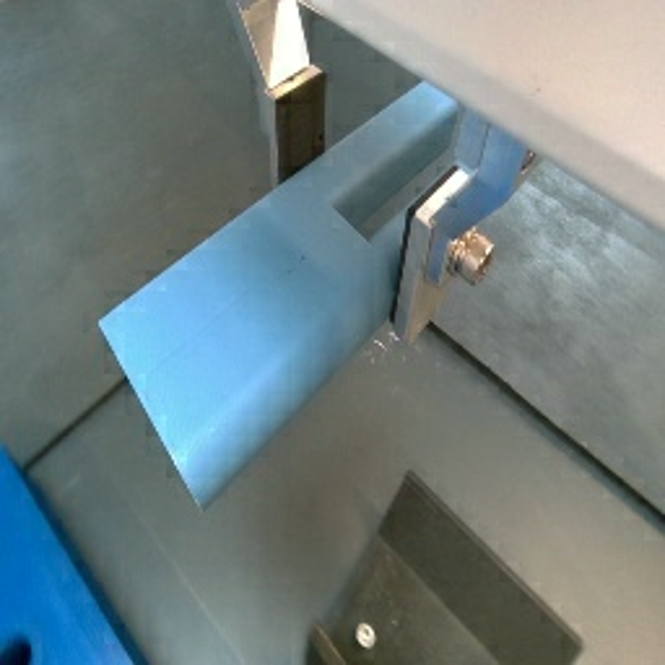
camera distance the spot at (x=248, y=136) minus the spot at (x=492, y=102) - 12.7 in.
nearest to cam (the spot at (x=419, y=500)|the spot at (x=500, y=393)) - The spot at (x=419, y=500).
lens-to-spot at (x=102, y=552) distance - 10.5 in.
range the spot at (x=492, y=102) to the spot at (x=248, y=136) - 14.1 in.
